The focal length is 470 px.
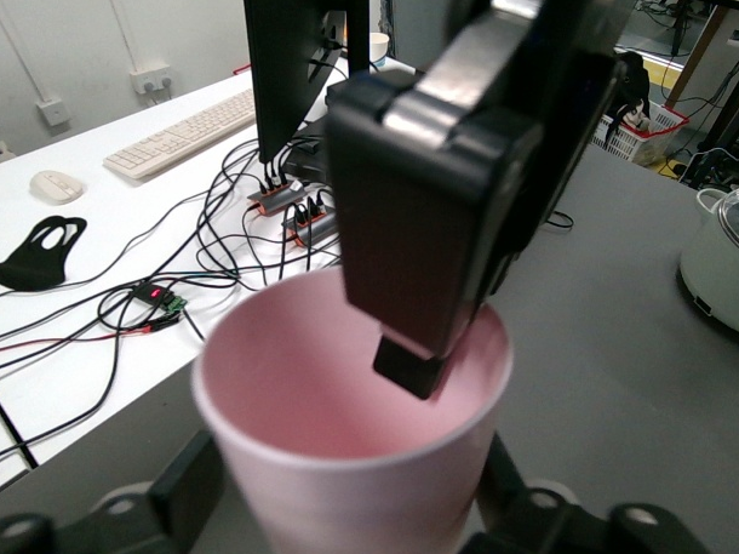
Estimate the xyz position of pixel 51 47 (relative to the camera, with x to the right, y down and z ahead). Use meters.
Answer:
(-1.228, -0.885, 1.835)

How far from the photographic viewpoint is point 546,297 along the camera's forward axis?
30.33 inches

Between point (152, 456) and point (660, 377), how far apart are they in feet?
2.312

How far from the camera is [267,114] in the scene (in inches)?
27.84

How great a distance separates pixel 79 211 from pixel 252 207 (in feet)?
1.080

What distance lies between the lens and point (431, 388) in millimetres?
146

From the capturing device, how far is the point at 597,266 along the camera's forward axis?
82.2cm

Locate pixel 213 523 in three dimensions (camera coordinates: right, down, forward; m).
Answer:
(-0.177, 0.280, 0.529)

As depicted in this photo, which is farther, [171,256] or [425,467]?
[171,256]

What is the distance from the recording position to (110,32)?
6.436 ft

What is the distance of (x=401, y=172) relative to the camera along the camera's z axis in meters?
0.085

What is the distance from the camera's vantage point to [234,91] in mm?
1235

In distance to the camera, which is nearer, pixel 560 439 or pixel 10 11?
pixel 560 439

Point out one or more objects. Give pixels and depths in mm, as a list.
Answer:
- cup (336,474): 91 mm

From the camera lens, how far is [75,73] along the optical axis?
1.946 m

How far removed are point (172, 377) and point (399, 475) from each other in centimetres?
63.9

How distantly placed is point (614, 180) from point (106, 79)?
2.065 m

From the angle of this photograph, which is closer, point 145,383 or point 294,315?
point 294,315
